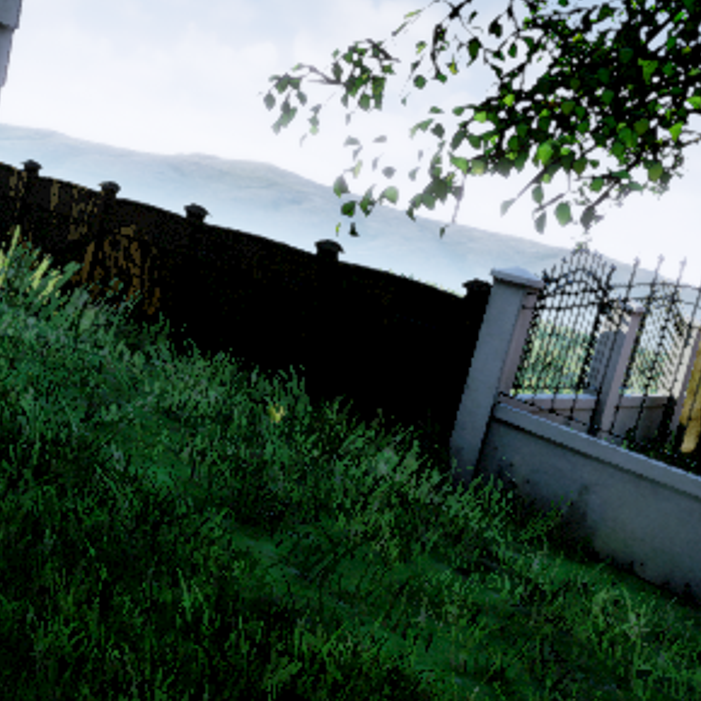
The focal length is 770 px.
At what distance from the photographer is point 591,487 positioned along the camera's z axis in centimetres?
743

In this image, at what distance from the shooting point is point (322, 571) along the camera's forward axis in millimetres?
5221

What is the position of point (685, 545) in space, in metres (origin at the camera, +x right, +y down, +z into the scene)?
(2.85, 1.63, 6.93)

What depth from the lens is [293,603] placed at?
4627 mm

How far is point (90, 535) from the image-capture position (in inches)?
183

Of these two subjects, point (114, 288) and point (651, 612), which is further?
point (114, 288)

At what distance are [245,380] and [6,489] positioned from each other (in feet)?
15.9

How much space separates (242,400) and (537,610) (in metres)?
4.02

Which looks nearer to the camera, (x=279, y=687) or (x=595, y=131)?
(x=595, y=131)

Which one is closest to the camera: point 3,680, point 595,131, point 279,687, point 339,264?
point 595,131

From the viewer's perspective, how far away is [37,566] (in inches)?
172

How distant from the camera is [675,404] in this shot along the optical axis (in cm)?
1327

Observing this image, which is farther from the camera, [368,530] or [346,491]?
[346,491]

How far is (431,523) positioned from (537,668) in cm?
221

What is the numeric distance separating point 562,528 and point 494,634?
2806 mm

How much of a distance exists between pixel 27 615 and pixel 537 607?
11.6ft

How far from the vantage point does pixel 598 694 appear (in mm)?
4391

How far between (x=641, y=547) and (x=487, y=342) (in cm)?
235

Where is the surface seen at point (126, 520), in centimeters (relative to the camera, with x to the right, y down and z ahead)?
(-147, 108, 508)

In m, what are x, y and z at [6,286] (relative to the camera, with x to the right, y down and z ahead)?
(-5.45, -1.05, 11.92)

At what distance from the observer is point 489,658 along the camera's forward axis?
478 centimetres

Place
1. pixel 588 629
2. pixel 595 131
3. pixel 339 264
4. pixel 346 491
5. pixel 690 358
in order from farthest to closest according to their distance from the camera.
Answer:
1. pixel 690 358
2. pixel 339 264
3. pixel 346 491
4. pixel 588 629
5. pixel 595 131

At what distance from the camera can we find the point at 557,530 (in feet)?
24.9
